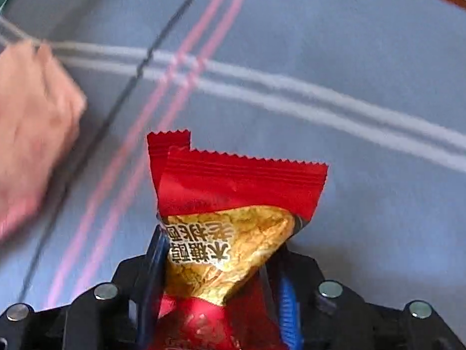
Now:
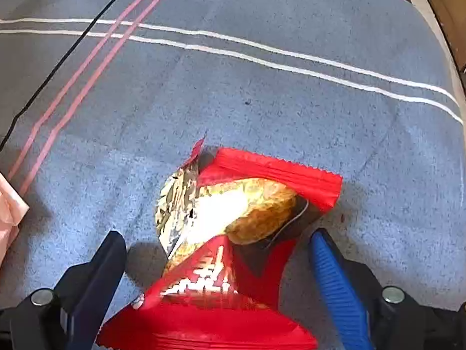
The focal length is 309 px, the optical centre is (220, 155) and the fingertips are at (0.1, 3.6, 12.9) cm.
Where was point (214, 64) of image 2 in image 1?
[302, 131]
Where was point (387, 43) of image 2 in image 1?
out of view
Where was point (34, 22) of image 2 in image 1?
[78, 49]
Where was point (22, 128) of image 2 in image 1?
[78, 195]
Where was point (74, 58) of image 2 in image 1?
[130, 110]
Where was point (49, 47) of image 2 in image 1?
[99, 88]
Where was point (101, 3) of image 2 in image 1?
[156, 27]
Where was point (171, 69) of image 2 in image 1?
[250, 135]
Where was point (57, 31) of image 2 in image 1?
[106, 64]
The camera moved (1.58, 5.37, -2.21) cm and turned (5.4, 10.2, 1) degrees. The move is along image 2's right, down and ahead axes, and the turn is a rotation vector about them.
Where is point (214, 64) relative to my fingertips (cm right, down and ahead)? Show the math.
Match in image 1: (302, 131)
Lens distortion: small
With the camera's turn undone = (302, 131) rotated by (-5.4, -10.2, -1) degrees = (245, 160)
Parallax in y = 160 - 64 = 96 px
Pixels from centre = 160 - 155 = 5 px
Depth = (focal length · move down - pixels from centre · move ahead) / parallax = (309 · 5.37 - 5 · (-2.21)) / 96 = (1659.33 - (-11.05)) / 96 = 1670.38 / 96 = 17.4 cm
Right of the camera ≈ -0.4 cm
Down from the camera ≈ -5.3 cm
Offset = (right, down, depth) - fingertips = (-0.4, -5.3, 17.4) - (0.1, 3.6, 12.9) = (-0.5, -8.9, 4.5) cm
Between the fingers? no
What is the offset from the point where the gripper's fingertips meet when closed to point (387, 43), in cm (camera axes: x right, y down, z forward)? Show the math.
Match in image 1: out of view, so can't triangulate
Estimated depth ≈ 17.8 cm
Right of the camera ≈ 11.4 cm
Down from the camera ≈ -7.6 cm
Offset = (right, down, depth) - fingertips = (11.4, -7.6, 17.8) - (0.1, 3.6, 12.9) = (11.3, -11.2, 4.9) cm
Between the fingers? no
